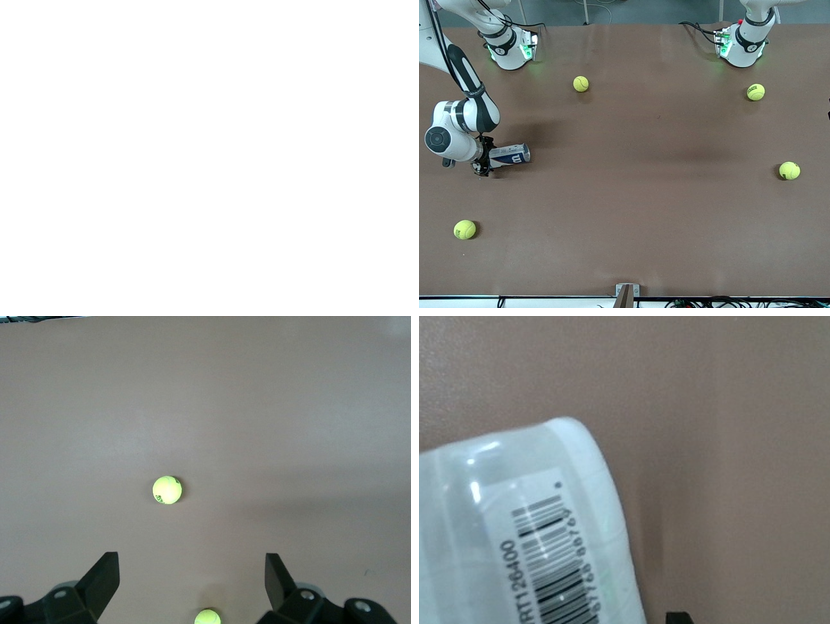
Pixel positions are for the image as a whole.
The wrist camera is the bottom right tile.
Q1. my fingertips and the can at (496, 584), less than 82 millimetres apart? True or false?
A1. true

